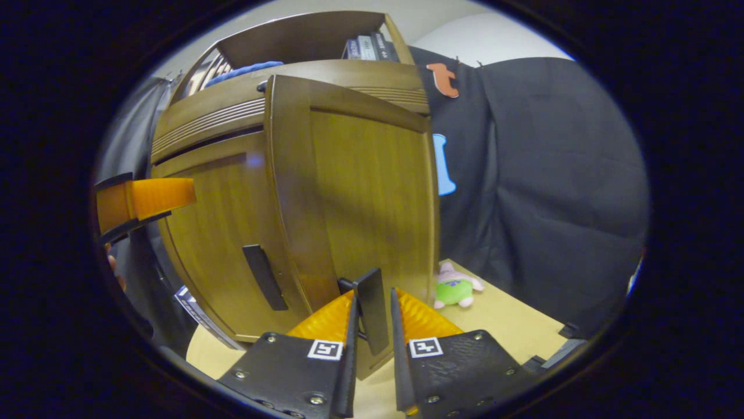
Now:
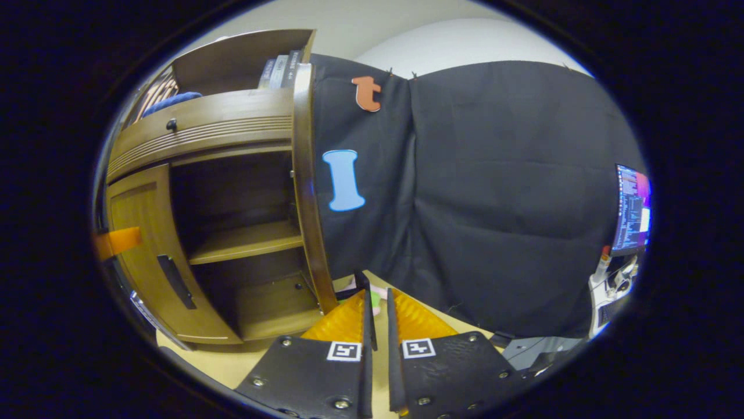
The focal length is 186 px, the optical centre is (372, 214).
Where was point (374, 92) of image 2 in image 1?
[450, 78]
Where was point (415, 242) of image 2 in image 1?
[495, 232]
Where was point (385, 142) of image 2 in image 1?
[469, 128]
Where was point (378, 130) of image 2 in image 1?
[461, 116]
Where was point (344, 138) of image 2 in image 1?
[431, 122]
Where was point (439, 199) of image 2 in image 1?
[521, 189]
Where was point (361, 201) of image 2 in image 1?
[453, 187]
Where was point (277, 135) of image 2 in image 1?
[407, 108]
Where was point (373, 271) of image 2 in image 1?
[455, 260]
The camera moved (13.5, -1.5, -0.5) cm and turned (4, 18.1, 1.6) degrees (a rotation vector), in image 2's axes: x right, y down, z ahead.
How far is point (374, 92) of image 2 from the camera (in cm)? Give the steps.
In image 1: (450, 78)
Lens distortion: too large to triangulate
Estimated depth ~ 78.4 cm
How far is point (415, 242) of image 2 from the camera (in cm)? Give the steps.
In image 1: (495, 232)
Lens distortion: too large to triangulate
Estimated depth ~ 102.1 cm
